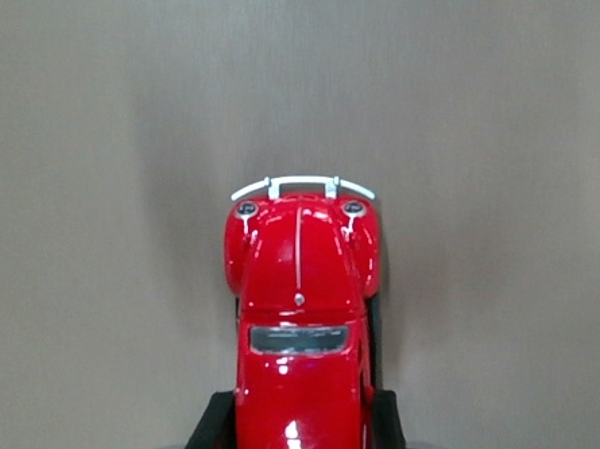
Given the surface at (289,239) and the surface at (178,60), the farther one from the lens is the surface at (178,60).
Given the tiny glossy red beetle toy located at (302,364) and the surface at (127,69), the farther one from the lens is the surface at (127,69).
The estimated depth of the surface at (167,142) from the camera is 6.6 inches.
